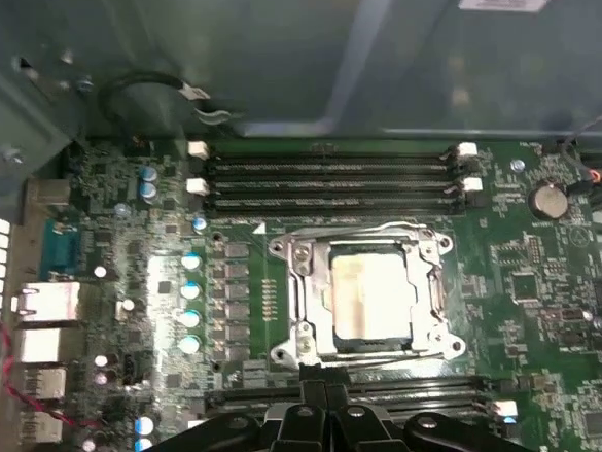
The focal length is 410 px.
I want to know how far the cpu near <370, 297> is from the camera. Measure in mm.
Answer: It's roughly 213 mm from the lens.
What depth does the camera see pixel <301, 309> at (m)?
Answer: The camera is 0.212 m from pixel <301, 309>.
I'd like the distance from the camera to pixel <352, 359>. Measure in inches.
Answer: Estimated at 8.3 in.
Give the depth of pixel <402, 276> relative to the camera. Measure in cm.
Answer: Depth: 21.8 cm.
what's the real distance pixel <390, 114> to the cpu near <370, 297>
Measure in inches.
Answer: The distance is about 3.9 in.
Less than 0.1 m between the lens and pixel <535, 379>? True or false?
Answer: False.
